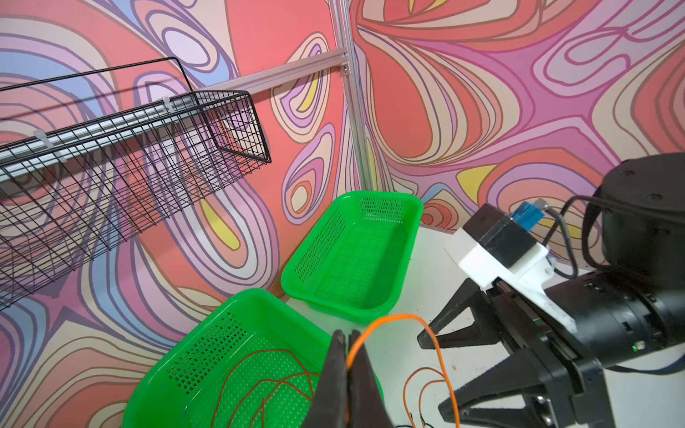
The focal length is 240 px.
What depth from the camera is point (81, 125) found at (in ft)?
0.935

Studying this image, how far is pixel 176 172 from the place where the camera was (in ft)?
1.363

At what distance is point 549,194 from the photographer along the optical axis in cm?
52.7

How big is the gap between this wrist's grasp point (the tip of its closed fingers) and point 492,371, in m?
0.147

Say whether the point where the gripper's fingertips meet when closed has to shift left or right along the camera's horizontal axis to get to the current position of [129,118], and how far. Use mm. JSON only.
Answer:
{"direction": "left", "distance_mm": 288}

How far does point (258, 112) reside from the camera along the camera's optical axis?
506 millimetres

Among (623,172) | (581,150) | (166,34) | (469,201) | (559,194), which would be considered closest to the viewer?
(623,172)

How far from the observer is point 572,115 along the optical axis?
0.438 meters

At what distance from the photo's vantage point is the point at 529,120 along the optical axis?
481 millimetres

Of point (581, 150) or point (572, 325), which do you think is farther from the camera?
point (581, 150)

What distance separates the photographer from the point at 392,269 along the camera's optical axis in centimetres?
60.4

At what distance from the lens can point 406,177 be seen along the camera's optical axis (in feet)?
2.418

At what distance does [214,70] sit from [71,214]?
296 millimetres

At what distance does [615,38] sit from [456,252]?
472 millimetres

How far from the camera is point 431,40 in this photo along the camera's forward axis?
1.681 ft

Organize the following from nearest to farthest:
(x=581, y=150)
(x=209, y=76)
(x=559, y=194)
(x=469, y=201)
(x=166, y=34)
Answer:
(x=166, y=34) → (x=209, y=76) → (x=581, y=150) → (x=559, y=194) → (x=469, y=201)

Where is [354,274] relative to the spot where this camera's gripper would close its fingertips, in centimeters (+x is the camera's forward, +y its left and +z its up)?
(52.6, -2.6, -10.5)

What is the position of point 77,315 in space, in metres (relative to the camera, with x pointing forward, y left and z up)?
(0.346, 0.386, -0.142)

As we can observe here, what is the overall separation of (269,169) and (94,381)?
440 mm

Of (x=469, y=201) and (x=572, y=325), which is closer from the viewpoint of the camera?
(x=572, y=325)

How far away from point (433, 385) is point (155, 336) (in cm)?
49.3

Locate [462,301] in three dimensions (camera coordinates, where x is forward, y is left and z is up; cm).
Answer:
(23.1, -11.5, -8.2)

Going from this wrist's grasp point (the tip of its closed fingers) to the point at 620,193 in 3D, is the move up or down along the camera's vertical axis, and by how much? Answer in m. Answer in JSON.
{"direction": "up", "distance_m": 0.061}

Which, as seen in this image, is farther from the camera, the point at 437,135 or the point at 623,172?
the point at 437,135

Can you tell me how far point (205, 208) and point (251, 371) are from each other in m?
0.315

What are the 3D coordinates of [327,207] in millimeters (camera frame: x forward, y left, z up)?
(730, 49, 11)

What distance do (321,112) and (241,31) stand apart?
0.239 metres
